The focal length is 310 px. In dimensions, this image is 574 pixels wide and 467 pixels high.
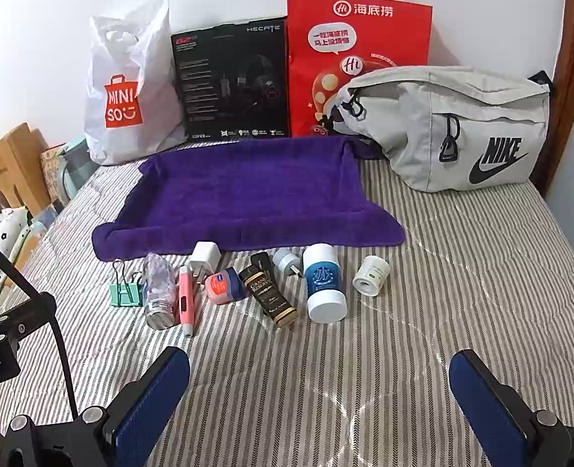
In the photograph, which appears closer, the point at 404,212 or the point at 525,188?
the point at 404,212

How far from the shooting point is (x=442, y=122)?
349 millimetres

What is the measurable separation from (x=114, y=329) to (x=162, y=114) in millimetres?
414

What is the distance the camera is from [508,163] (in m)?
0.383

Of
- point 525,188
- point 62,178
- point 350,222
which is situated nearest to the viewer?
point 350,222

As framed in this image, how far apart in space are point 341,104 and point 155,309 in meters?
0.375

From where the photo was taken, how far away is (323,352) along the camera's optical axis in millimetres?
258

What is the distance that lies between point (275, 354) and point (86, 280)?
28.8 cm

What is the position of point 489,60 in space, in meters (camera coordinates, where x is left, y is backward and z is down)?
(-0.396, -0.452, -0.372)

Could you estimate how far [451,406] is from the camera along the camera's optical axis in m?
0.203

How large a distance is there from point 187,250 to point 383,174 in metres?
0.312

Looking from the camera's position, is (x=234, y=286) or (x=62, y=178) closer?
(x=234, y=286)

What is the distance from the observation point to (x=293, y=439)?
0.204m

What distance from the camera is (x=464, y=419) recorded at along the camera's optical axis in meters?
0.191

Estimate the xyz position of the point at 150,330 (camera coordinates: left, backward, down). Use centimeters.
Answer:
(14.8, -29.2, 9.8)

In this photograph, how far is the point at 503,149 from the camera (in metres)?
0.367

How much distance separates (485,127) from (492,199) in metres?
0.120

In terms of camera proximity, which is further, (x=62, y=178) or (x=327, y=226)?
(x=62, y=178)

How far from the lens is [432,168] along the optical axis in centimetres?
38.2

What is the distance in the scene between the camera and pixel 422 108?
1.140 feet

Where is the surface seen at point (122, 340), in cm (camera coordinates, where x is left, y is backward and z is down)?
(18.1, -28.2, 10.9)

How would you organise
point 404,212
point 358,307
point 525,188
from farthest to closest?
point 525,188 → point 404,212 → point 358,307

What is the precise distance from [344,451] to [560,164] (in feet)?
2.359
